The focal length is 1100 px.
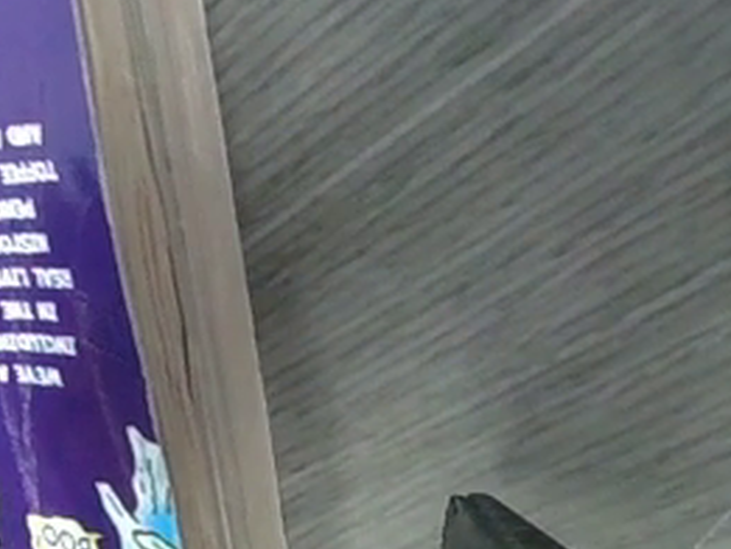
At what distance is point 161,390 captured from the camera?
146mm

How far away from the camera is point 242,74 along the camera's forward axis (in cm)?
16.0

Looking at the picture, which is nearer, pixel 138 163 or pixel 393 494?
pixel 138 163

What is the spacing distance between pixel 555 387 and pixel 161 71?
0.069m

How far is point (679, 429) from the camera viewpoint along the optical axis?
149mm

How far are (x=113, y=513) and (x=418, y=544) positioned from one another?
0.047m

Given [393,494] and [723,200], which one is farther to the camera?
[393,494]

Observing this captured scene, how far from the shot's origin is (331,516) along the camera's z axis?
172 millimetres

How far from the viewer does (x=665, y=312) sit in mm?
146

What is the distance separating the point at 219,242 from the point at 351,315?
22 millimetres

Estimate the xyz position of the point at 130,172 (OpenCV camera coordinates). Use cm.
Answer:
(-3.1, -1.3, 14.2)

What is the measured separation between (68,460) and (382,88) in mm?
69

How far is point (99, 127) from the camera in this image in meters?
0.138

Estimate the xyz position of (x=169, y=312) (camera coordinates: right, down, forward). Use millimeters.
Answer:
(-27, 5, 148)

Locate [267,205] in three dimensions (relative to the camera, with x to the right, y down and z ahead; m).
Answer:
(-0.015, -0.010, 0.164)

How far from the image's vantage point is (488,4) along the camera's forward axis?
0.146 m

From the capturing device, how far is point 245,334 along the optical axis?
0.166 meters

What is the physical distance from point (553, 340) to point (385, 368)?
25mm

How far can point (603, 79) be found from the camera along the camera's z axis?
0.143m

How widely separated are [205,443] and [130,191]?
38mm
